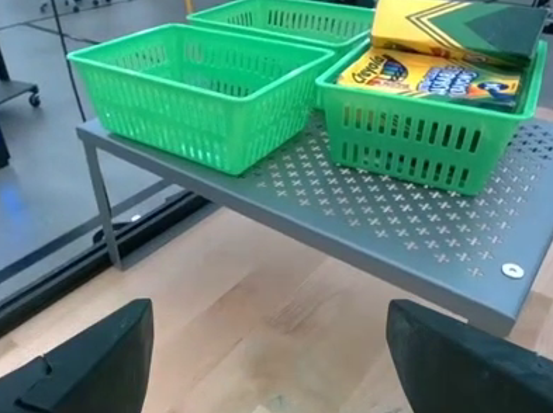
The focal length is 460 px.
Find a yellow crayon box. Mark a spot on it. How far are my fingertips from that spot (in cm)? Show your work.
Where the fingertips would meet: at (272, 314), depth ≈ 11.0 cm
Yellow crayon box: at (400, 73), depth ≈ 29.2 cm
Ahead = object depth - fingertip depth = 29.2 - 11.0 = 18.2 cm
Right of the fingertips ≈ 9.9 cm
Down from the fingertips ≈ -12.3 cm
Total distance = sqrt(ahead^2 + right^2 + down^2) = sqrt(18.2^2 + 9.9^2 + (-12.3)^2) = 24.1 cm
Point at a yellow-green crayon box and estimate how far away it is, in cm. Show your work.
Pixel: (481, 33)
Opposite edges: (375, 16), (536, 39)
Apparent size = sqrt((536 - 375)^2 + (39 - 16)^2) = 163 px
True size ≈ 9.5 cm
Distance from the camera = focal length * true size / apparent size = 460 * 9.5 / 163 = 26.8 cm
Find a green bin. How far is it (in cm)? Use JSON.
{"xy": [200, 90], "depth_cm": 25.5}
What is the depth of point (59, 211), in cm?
198.6
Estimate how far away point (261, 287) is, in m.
0.43
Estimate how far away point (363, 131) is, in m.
0.27
